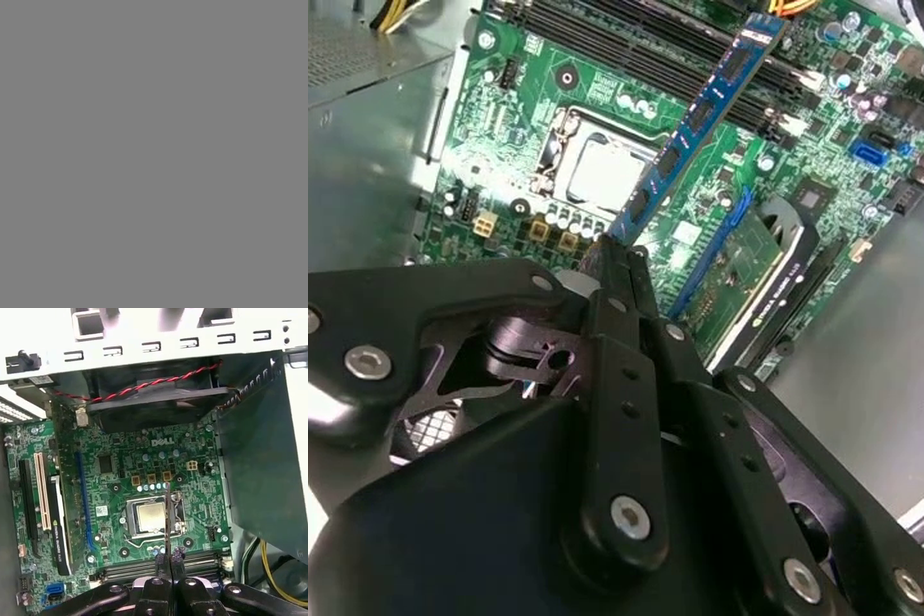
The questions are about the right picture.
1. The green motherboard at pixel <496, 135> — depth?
26.8 centimetres
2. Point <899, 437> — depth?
23.8 centimetres
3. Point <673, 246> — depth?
30.3 centimetres
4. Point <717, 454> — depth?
8.5 centimetres
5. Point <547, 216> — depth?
28.5 centimetres
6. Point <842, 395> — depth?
28.7 centimetres
